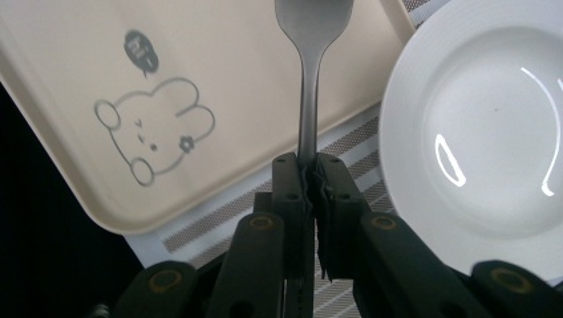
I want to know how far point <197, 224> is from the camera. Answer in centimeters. 21.9 cm
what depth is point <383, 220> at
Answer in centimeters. 7.2 cm
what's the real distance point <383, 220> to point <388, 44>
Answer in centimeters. 19.0 cm
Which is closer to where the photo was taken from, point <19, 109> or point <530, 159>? point <19, 109>
